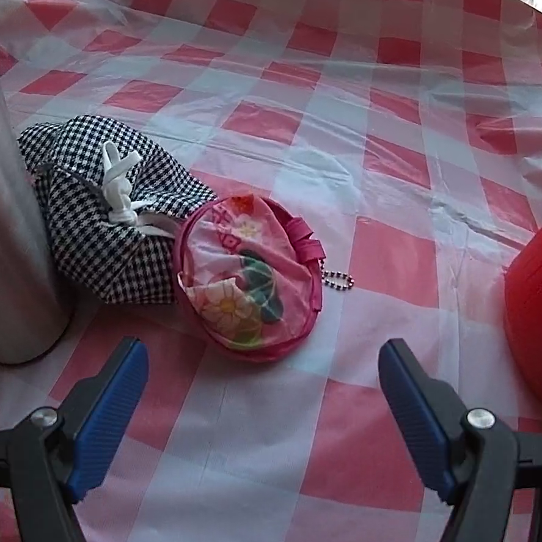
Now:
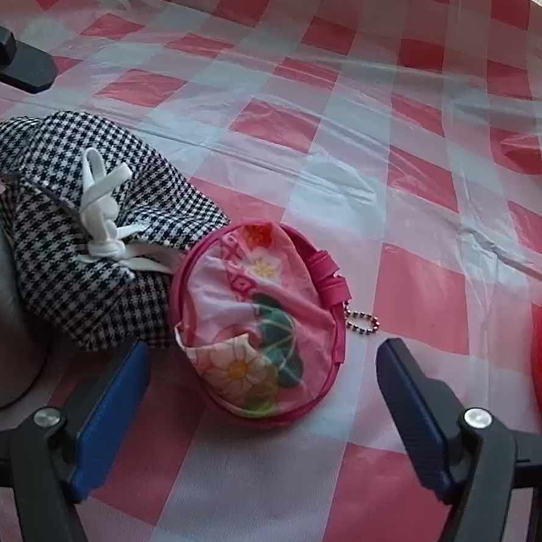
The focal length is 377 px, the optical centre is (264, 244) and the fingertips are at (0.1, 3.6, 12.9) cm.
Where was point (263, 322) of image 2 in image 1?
[247, 269]
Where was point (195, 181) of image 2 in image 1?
[193, 171]
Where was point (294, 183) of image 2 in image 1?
[279, 170]
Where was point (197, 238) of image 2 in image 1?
[194, 209]
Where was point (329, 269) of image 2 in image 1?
[303, 232]
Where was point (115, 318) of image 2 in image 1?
[130, 274]
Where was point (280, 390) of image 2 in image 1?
[264, 326]
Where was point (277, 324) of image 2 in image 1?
[259, 271]
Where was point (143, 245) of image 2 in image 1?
[151, 215]
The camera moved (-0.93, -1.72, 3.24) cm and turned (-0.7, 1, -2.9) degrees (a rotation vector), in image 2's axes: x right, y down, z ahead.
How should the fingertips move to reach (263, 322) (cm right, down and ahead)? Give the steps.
Match in image 1: (247, 269)
Lens distortion: small
Without the rotation = (247, 269) rotated by (0.7, -1, 2.9) degrees = (239, 263)
Disparity in y = 263 - 322 = -59 px
Pixels from centre = 263 - 244 = 19 px
Depth = (focal length × move down - pixels from centre × move ahead) / disparity = (377 × (-1.72) - 19 × 3.24) / (-59) = (-648.44 - 61.56) / (-59) = -710 / (-59) = 12.0 cm
Right of the camera = (x - centre x) × depth / focal length = (263 - 264) × 12.0 / 377 = 0.0 cm
Down from the camera = (y - centre y) × depth / focal length = (322 - 244) × 12.0 / 377 = 2.5 cm
From the fingertips = (right, down, depth) - fingertips = (0.0, 2.5, 12.0) - (0.1, 3.6, 12.9) = (-0.1, -1.1, -0.9) cm
Between the fingers? maybe
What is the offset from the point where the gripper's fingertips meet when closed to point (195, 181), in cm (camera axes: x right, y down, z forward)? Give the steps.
Match in image 1: (193, 171)
Lens distortion: small
Without the rotation = (193, 171) rotated by (0.7, -1, 2.9) degrees = (190, 162)
Disparity in y = 162 - 181 = -19 px
Pixels from centre = 162 - 244 = -82 px
Depth = (focal length × move down - pixels from centre × move ahead) / disparity = (377 × (-1.72) - (-82) × 3.24) / (-19) = (-648.44 - (-265.68)) / (-19) = -382.76 / (-19) = 20.1 cm
Right of the camera = (x - centre x) × depth / focal length = (195 - 264) × 20.1 / 377 = -3.7 cm
Down from the camera = (y - centre y) × depth / focal length = (181 - 244) × 20.1 / 377 = -3.4 cm
From the fingertips = (right, down, depth) - fingertips = (-3.7, -3.4, 20.1) - (0.1, 3.6, 12.9) = (-3.8, -7.0, 7.2) cm
Between the fingers? no
